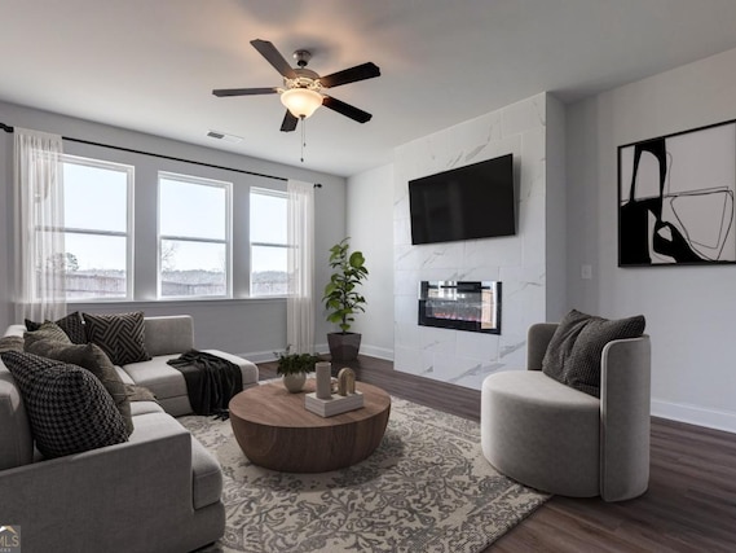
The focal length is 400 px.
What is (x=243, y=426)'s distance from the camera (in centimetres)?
227

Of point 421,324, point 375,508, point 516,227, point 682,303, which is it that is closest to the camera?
point 375,508

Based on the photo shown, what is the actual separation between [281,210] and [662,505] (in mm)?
5250

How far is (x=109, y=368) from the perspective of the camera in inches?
70.5

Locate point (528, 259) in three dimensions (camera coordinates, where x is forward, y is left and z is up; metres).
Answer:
(3.88, -1.52, 0.16)

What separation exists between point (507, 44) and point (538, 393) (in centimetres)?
242

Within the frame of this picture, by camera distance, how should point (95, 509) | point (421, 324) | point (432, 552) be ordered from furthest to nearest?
point (421, 324) → point (432, 552) → point (95, 509)

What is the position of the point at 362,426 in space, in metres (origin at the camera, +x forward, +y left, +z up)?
(2.31, 0.03, -0.86)

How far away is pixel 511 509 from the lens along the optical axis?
200 cm

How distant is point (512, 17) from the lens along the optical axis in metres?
2.65

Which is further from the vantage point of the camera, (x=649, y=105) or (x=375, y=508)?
(x=649, y=105)

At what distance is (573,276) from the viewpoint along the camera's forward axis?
396 centimetres

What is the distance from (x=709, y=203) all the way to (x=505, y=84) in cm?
185

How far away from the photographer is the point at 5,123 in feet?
12.4

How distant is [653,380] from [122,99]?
17.7 ft

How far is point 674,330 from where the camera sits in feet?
11.1

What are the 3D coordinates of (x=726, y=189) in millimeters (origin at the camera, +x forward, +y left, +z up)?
(3143, -2695, 653)

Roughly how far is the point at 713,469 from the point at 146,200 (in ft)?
18.1

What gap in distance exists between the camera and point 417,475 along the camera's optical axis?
2.31 meters

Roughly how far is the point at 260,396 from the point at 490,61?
3.04 meters

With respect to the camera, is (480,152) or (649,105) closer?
(649,105)

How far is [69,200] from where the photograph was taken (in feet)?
13.7

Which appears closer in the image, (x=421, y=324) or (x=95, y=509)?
(x=95, y=509)
